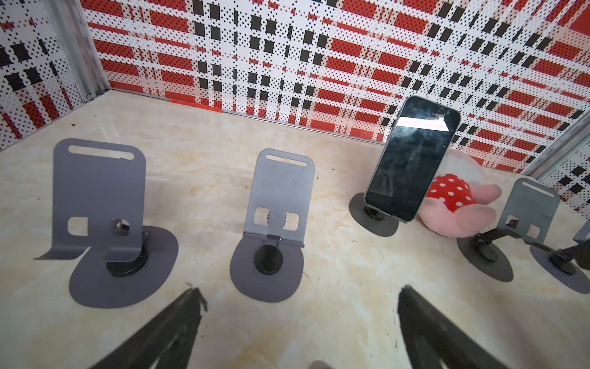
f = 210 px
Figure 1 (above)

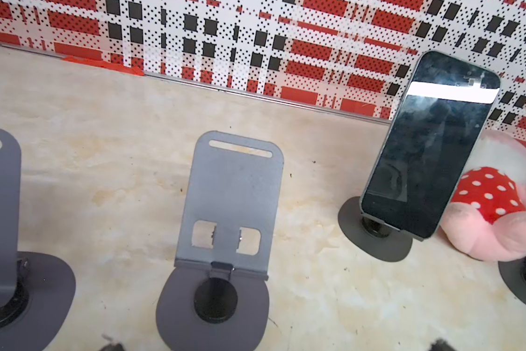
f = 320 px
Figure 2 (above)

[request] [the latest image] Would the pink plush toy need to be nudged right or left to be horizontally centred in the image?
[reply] Left
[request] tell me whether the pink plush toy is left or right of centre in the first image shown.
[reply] Right
